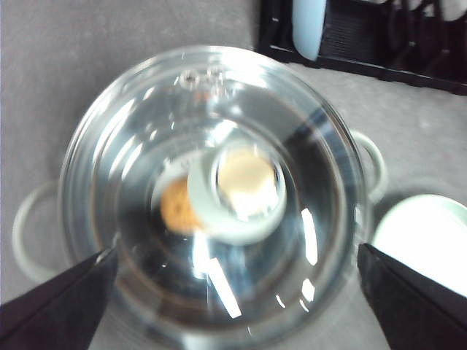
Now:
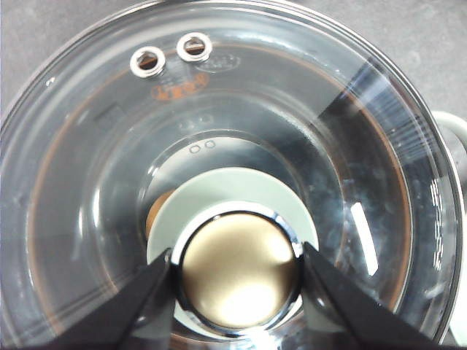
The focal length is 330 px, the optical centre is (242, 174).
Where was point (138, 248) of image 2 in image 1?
[145, 227]
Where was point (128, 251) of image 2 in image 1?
[139, 228]
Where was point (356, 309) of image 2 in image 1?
on the gripper
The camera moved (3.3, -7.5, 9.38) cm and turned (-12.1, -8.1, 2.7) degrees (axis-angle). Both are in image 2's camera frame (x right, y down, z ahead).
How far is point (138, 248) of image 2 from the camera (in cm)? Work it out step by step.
Match in image 1: (145, 227)
Lens distortion: small
Without the rotation = (145, 227) rotated by (12.1, 8.1, -2.7) degrees = (196, 159)
Disparity in y = 159 - 248 = -89 px
Pixels from centre = 159 - 174 = -15 px
Depth = (focal length * move down - pixels from centre * move ahead) / disparity = (330 * (-7.5) - (-15) * 9.38) / (-89) = (-2475 - (-140.7)) / (-89) = -2334.3 / (-89) = 26.2 cm
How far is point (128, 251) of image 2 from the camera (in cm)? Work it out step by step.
Match in image 1: (139, 228)
Lens distortion: small
Without the rotation = (139, 228) rotated by (12.1, 8.1, -2.7) degrees = (190, 161)
Disparity in y = 161 - 251 = -90 px
Pixels from centre = 161 - 174 = -13 px
Depth = (focal length * move down - pixels from centre * move ahead) / disparity = (330 * (-7.5) - (-13) * 9.38) / (-90) = (-2475 - (-121.94)) / (-90) = -2353.06 / (-90) = 26.1 cm
